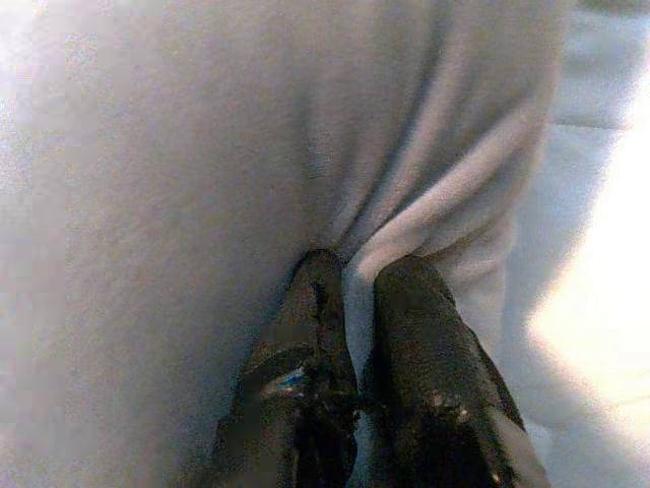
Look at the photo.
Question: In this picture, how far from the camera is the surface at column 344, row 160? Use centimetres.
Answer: 8.4 cm

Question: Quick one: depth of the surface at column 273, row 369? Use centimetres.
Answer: 6.3 cm

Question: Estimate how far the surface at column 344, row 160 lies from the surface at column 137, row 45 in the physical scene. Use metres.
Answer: 0.041 m

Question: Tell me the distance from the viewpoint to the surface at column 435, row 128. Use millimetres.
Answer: 84 mm

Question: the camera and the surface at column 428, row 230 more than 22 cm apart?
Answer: No

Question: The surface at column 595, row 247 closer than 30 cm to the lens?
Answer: Yes

